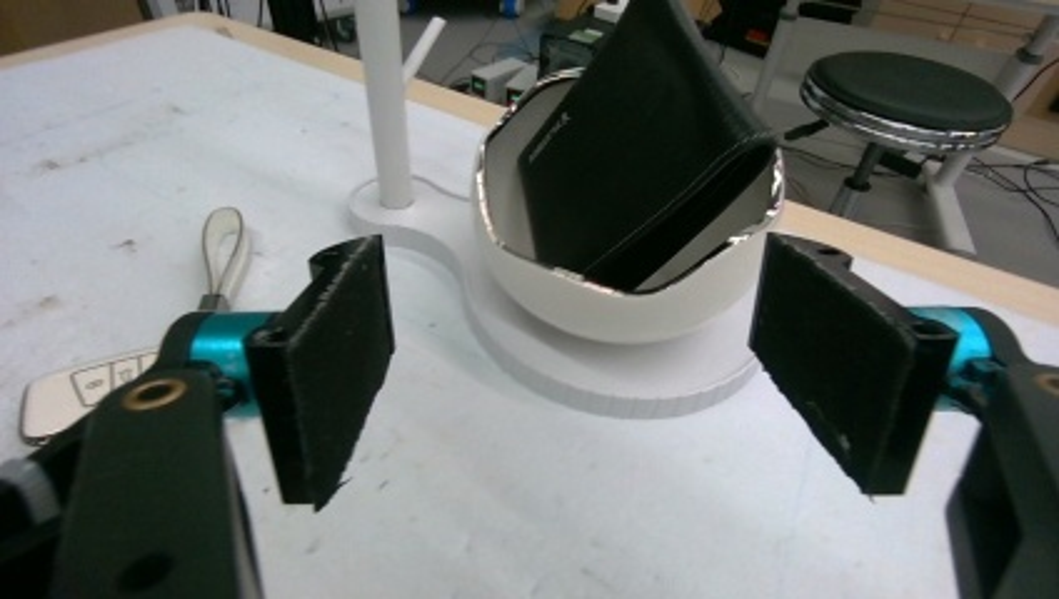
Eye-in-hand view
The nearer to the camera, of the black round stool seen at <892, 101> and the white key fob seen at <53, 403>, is the white key fob.
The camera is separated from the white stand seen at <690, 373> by 24.4 cm.
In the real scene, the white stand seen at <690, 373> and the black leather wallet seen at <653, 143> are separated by 10.3 cm, point to point.
